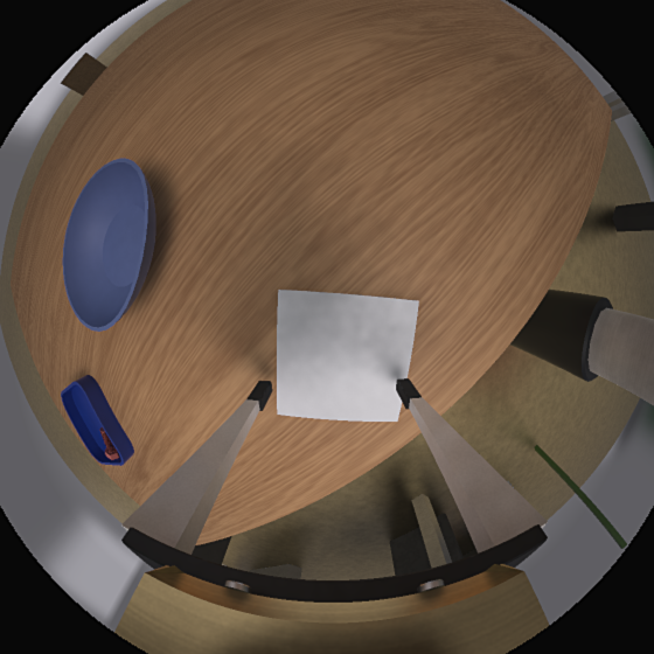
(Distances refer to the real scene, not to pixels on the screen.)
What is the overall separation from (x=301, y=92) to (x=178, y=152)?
10.2 centimetres

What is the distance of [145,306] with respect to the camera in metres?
0.14

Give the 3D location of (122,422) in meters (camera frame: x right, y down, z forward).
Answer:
(-0.223, 0.104, 0.167)

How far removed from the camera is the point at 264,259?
5.18 inches

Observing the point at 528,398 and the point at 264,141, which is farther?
the point at 528,398

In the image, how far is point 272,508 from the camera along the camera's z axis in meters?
0.18

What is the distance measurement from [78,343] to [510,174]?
0.44m

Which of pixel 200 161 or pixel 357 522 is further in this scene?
pixel 357 522

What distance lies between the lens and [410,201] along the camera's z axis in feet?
0.40

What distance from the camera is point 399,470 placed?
998 millimetres

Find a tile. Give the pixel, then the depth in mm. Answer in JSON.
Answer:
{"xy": [342, 354], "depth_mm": 138}

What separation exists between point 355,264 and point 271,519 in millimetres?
259

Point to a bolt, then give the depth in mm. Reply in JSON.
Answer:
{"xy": [110, 447], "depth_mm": 160}

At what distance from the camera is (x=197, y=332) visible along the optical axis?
0.14 m

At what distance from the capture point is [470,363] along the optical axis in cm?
14.1

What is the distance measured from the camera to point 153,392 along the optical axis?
0.509ft

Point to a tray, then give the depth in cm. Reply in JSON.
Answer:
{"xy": [91, 421], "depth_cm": 17.0}

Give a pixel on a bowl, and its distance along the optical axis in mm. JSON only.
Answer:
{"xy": [109, 244], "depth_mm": 126}

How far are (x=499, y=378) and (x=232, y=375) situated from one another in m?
1.18

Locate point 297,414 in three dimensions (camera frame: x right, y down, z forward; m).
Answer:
(-0.020, 0.059, 0.148)

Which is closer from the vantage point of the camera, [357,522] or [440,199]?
[440,199]
